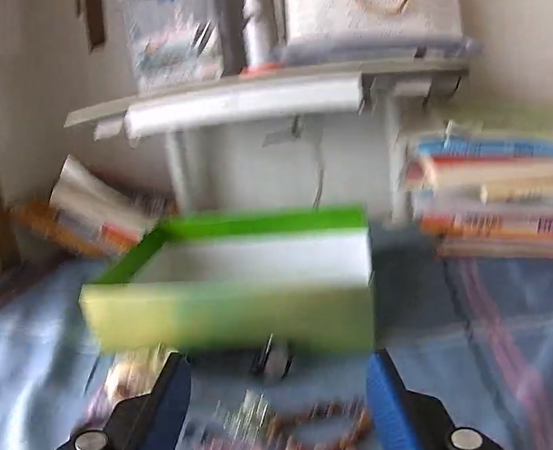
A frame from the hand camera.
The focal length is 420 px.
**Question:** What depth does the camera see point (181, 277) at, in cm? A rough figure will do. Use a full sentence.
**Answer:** Point (181, 277) appears at a camera distance of 52 cm.

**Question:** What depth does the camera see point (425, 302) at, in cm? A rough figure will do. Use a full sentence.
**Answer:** Point (425, 302) appears at a camera distance of 40 cm.

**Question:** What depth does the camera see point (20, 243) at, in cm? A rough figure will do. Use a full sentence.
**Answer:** Point (20, 243) appears at a camera distance of 63 cm.

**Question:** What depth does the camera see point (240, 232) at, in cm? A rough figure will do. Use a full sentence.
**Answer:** Point (240, 232) appears at a camera distance of 54 cm.

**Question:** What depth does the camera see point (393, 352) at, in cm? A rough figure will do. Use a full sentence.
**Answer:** Point (393, 352) appears at a camera distance of 34 cm.

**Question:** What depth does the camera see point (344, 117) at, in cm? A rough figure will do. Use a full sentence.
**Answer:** Point (344, 117) appears at a camera distance of 65 cm.

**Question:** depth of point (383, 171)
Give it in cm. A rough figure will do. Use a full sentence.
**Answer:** The distance between the lens and point (383, 171) is 67 cm.

